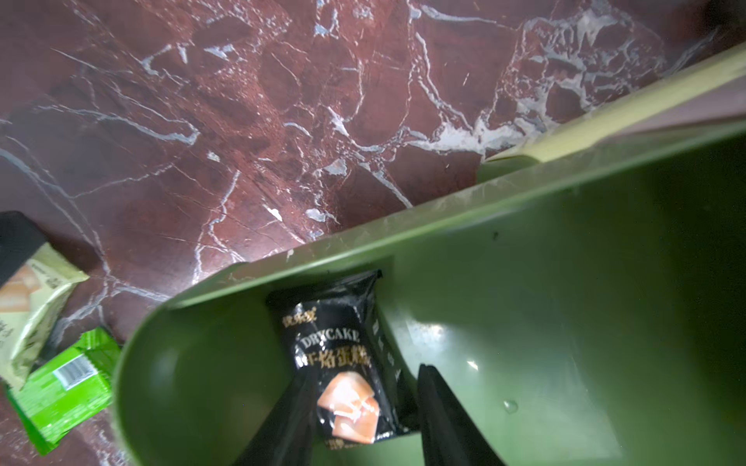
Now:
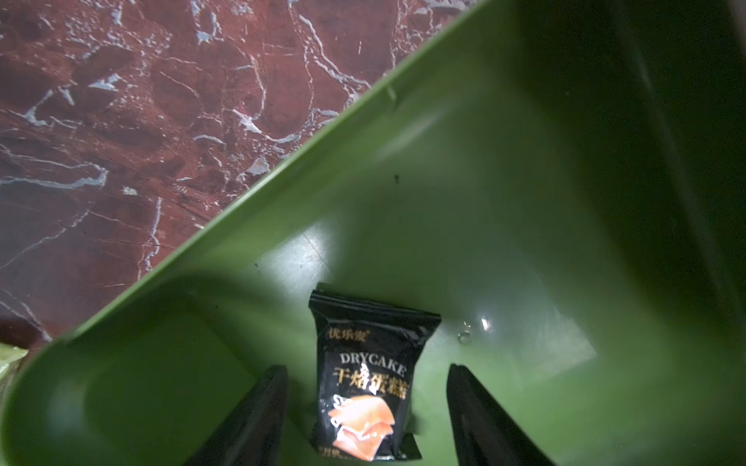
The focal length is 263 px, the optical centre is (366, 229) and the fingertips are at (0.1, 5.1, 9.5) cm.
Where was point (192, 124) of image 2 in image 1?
[286, 109]
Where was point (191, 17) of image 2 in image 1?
[314, 9]
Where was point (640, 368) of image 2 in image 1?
out of view
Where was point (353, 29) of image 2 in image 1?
[464, 59]
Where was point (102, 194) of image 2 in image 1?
[188, 153]
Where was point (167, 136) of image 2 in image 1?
[260, 115]
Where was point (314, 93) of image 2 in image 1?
[408, 112]
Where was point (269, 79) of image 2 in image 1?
[370, 87]
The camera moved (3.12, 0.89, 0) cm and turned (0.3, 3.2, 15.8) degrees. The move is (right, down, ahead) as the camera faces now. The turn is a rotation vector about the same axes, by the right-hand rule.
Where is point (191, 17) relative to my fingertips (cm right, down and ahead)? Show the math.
Same point in image 1: (314, 9)
Lens distortion: small, but non-square pixels can throw off triangulation
Depth by eye ≈ 15.2 cm
Right of the camera ≈ -10.2 cm
Down from the camera ≈ -11.5 cm
From the fingertips = (right, down, depth) − fingertips = (-10.2, -11.5, 15.2) − (0.1, 5.1, 9.5) = (-10.3, -16.6, 5.7) cm
Between the fingers? no
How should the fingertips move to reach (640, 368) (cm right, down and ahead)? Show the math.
Same point in image 1: out of view, so can't triangulate
Depth by eye ≈ 11.9 cm
Right of the camera ≈ 12.4 cm
Down from the camera ≈ 5.9 cm
From the fingertips = (right, down, depth) − fingertips = (12.4, 5.9, 11.9) − (0.1, 5.1, 9.5) = (12.3, 0.8, 2.4) cm
Between the fingers? no
